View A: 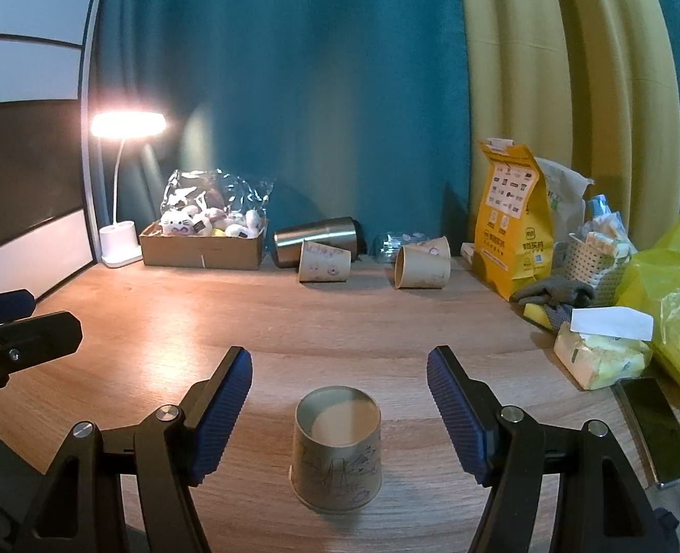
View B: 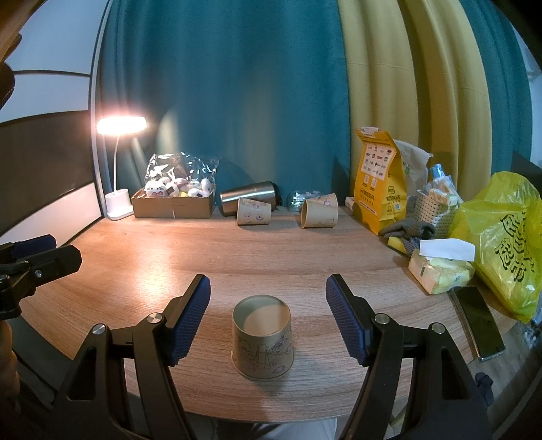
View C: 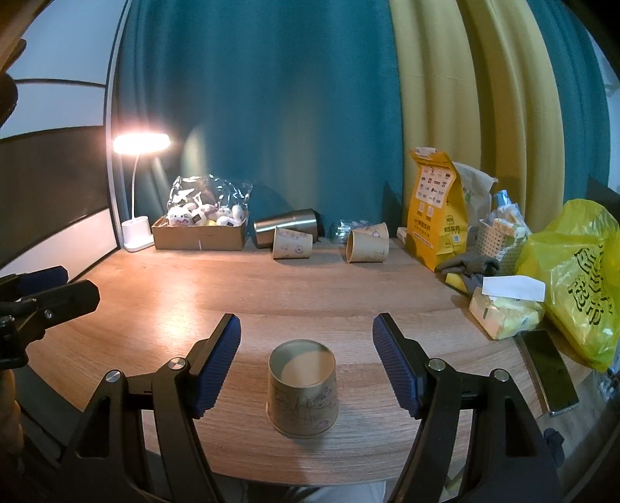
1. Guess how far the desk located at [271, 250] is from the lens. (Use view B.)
About 432 mm
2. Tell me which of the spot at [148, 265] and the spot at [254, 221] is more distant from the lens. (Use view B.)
The spot at [254, 221]
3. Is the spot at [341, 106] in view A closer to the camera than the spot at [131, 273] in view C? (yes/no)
No
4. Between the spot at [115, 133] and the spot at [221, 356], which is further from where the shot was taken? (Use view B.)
The spot at [115, 133]
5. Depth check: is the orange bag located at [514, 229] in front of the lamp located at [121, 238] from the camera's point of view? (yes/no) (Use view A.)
Yes
